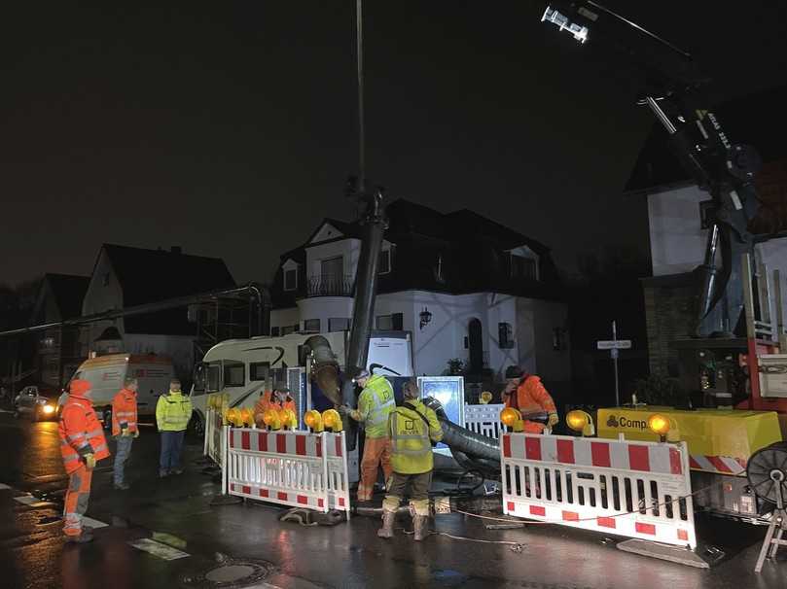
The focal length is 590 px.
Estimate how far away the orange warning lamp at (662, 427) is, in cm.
578.1
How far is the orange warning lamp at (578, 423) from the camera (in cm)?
643.0
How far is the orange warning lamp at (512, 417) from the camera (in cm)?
711.7
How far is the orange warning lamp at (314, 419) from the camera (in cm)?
773.8
